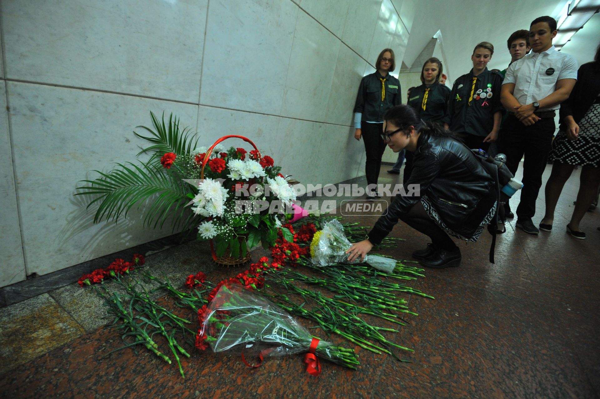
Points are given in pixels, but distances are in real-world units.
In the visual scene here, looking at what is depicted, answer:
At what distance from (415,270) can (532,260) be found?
1194 mm

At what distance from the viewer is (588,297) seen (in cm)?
179

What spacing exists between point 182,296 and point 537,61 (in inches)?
136

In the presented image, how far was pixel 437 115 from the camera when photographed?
3.42m

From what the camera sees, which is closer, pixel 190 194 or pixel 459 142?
pixel 190 194

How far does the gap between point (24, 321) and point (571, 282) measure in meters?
3.10

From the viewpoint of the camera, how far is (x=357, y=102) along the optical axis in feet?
12.5

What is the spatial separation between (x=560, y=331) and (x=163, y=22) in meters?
2.60

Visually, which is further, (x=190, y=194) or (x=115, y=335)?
(x=190, y=194)

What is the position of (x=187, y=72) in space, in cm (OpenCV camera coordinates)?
(-68, -77, 173)

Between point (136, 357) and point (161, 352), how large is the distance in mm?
82

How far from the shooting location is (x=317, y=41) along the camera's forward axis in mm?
2873

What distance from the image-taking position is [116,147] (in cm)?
150

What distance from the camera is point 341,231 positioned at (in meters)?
2.00

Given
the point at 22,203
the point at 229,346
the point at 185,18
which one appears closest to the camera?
the point at 229,346

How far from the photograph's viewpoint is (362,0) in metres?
3.47

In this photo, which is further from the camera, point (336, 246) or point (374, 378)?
point (336, 246)

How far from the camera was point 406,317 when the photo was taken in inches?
55.9

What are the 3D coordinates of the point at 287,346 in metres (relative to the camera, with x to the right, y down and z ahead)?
(-0.05, 0.55, 1.08)

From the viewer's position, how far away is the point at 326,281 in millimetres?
1606

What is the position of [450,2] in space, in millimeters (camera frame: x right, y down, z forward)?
(3801, -4955, 7219)

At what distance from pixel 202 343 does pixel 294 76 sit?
237cm

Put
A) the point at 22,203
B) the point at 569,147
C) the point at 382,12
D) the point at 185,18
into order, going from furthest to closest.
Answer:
the point at 382,12 > the point at 569,147 > the point at 185,18 > the point at 22,203
